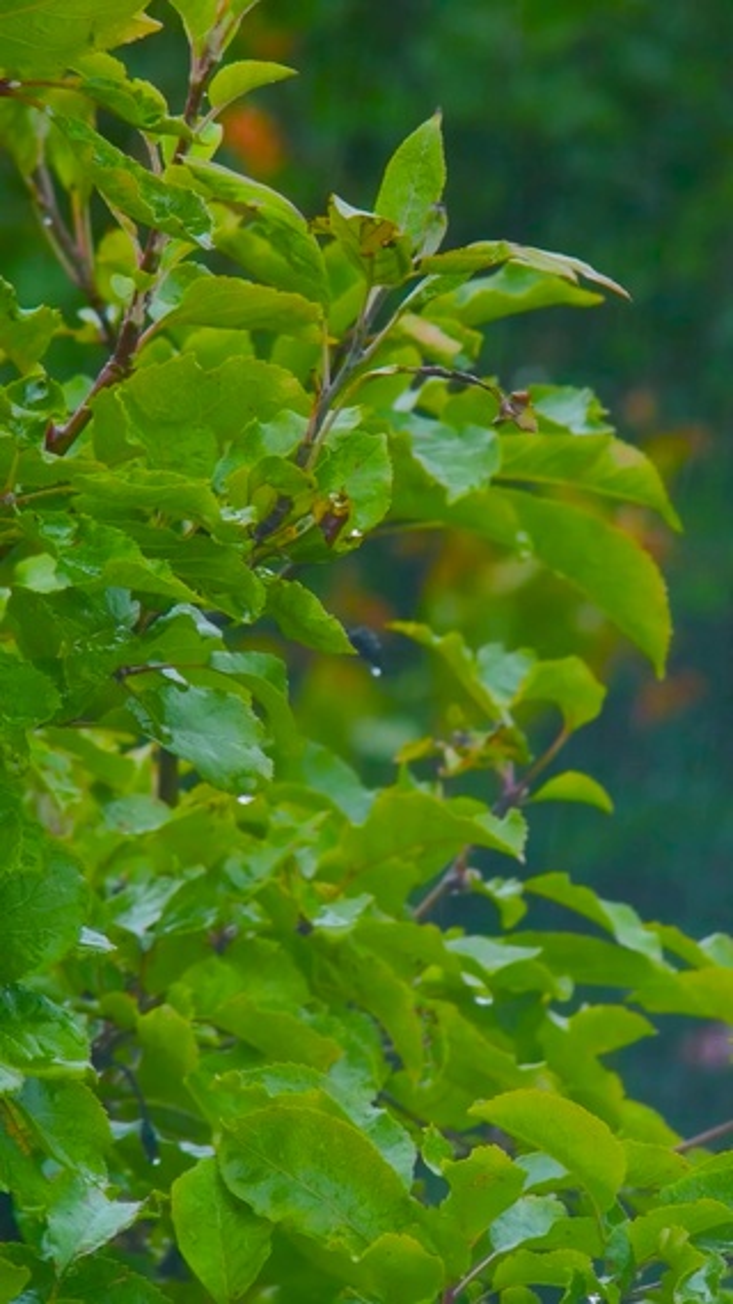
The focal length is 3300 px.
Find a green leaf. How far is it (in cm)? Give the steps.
Position in the image: (580, 558)
Endpoints: (482, 493), (670, 619)
Span in pixels = √((670 − 482)² + (619 − 493)²) = 226 px
Actual span ≈ 7.5 cm
Depth = focal length × actual span ÷ span in pixels = 3300 × 7.5 ÷ 226 = 109.5 cm
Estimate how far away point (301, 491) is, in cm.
86.4
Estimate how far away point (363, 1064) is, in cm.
97.1
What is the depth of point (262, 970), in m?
0.998
